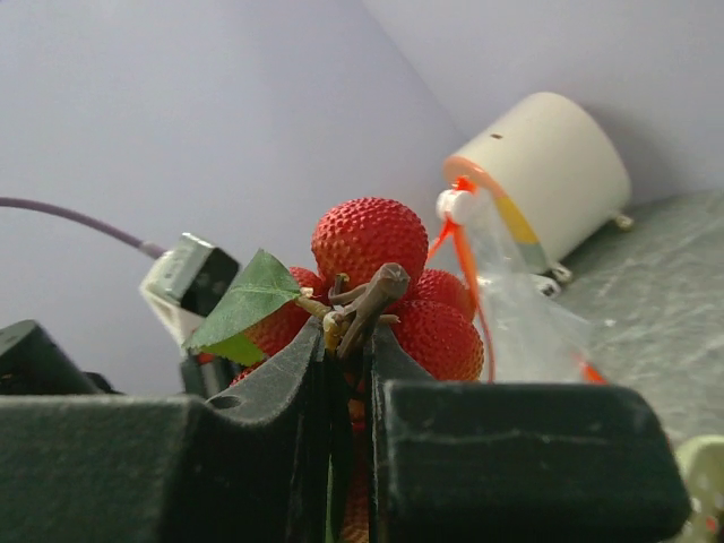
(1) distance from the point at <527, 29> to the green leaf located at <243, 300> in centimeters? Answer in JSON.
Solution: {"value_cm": 68.0}
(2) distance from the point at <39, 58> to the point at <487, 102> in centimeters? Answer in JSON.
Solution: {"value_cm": 71.6}
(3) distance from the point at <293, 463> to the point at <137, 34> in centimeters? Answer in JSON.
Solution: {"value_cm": 83.1}
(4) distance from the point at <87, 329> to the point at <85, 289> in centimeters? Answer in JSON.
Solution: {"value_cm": 6.0}
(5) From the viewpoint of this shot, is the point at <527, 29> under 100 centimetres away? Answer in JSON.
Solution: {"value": true}
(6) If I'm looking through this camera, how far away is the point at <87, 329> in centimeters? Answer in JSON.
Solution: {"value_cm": 65.0}
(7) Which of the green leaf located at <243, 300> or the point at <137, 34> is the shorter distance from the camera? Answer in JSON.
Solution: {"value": "green leaf located at <243, 300>"}
